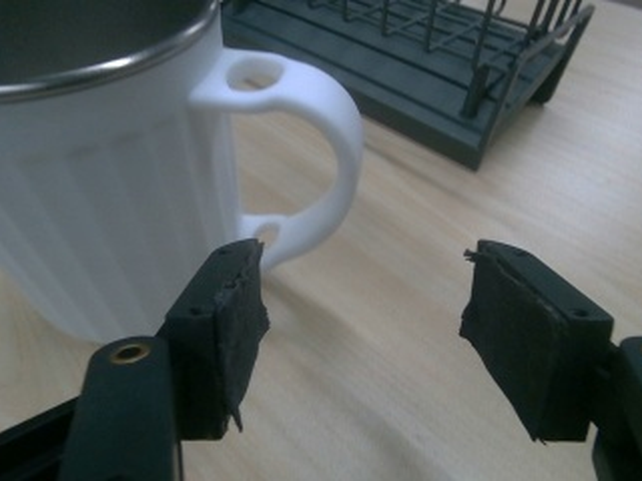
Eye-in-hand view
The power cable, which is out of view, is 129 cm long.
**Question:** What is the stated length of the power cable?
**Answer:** The power cable is stated to be 129 cm long.

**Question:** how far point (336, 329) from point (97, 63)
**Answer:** 116 mm

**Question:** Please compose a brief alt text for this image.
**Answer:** A white mug and a dark wire rack rest on a light wood-grain surface in front of two black gripper fingers.

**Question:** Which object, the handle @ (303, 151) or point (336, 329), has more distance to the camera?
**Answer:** the handle @ (303, 151)

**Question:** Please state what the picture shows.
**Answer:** The picture shows an open black gripper near a white ribbed mug with a metallic rim, with a dark wire rack behind it on a pale wood-grain surface.

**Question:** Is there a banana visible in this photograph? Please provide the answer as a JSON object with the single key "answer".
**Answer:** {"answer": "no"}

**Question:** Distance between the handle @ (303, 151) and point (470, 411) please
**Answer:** 153 mm

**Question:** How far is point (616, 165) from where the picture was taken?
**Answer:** 238 mm

